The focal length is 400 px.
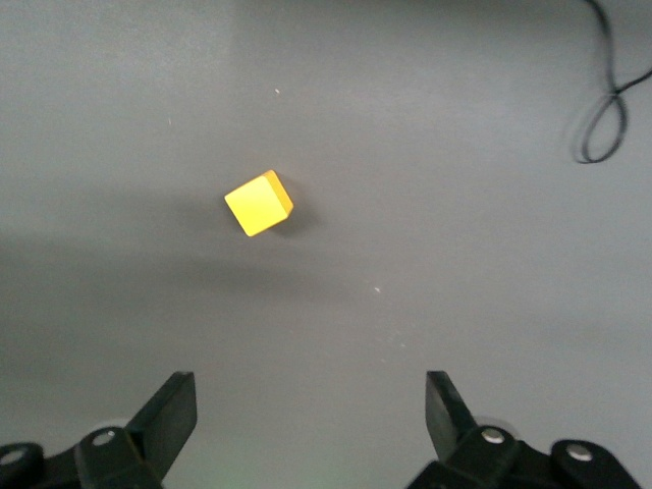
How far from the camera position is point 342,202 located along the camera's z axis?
459 mm

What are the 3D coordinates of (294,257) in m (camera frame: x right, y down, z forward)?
(-0.041, 0.014, 0.482)

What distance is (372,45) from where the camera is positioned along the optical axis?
0.408 meters

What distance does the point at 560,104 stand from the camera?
0.418m

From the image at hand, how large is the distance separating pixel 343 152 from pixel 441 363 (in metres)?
0.301

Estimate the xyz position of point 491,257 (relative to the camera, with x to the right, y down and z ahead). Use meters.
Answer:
(0.195, 0.013, 0.472)

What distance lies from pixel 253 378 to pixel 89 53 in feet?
1.425

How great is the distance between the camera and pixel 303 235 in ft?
1.552

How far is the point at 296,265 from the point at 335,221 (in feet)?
0.239

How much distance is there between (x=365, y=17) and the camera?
400 millimetres

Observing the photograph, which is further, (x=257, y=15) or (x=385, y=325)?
(x=385, y=325)

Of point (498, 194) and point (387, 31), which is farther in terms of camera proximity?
point (498, 194)

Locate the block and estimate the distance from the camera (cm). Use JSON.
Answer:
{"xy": [258, 203], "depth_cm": 41.0}

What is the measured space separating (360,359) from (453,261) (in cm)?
17.7

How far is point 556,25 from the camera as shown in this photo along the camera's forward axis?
0.396 metres

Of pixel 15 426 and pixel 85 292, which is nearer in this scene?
pixel 85 292

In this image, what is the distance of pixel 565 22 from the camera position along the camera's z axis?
0.395 meters

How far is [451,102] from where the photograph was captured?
421 mm
